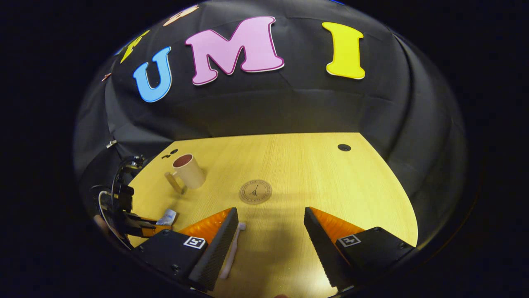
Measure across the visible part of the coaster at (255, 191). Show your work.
Physical span ≈ 8.8 cm
Opposite edges: (240, 197), (271, 186)
Apparent span = √((271 - 240)² + (197 - 186)²) = 33 px
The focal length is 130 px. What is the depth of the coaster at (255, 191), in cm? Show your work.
Depth = focal length × physical span / apparent span = 130 × 8.8 / 33 = 34.7 cm
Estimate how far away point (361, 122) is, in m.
0.49
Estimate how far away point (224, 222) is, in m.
0.11
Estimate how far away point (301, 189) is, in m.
0.33
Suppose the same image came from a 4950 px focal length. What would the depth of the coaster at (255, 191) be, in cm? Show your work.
Depth = focal length × physical span / apparent span = 4950 × 8.8 / 33 = 1320.0 cm
